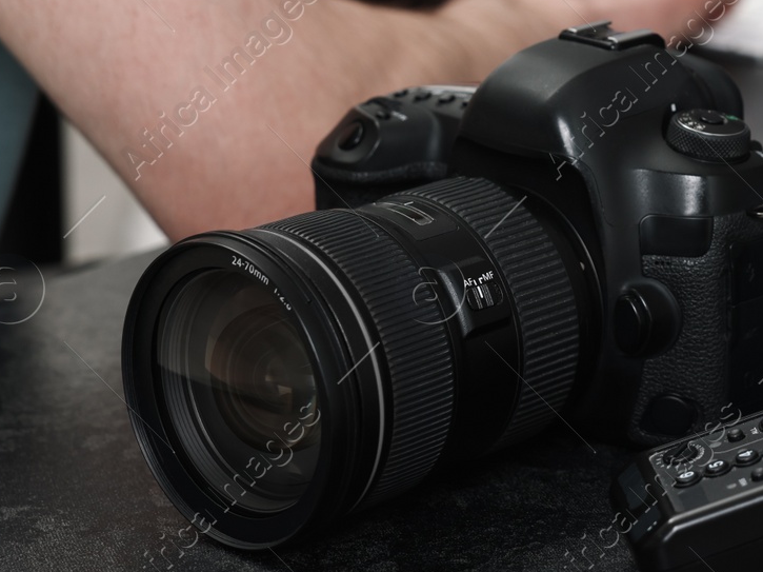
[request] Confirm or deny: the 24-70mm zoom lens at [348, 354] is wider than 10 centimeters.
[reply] No.
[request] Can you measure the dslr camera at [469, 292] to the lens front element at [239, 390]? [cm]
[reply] 6.6 centimeters.
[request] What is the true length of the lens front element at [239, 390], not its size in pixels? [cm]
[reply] 6.6 centimeters.
